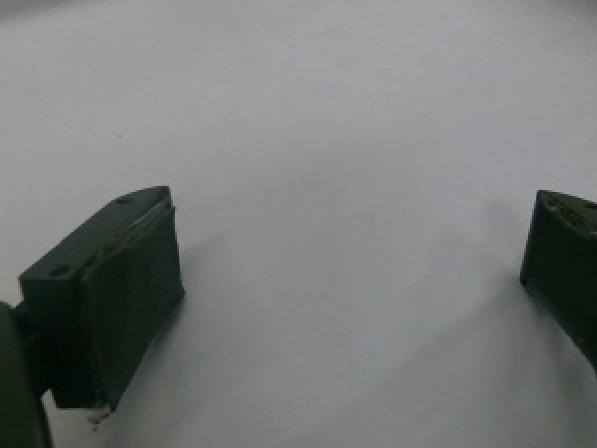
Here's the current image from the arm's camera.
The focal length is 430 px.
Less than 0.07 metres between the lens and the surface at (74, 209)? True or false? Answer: False.
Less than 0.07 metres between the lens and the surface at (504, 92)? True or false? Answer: False.
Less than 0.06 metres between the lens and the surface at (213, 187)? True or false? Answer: False.
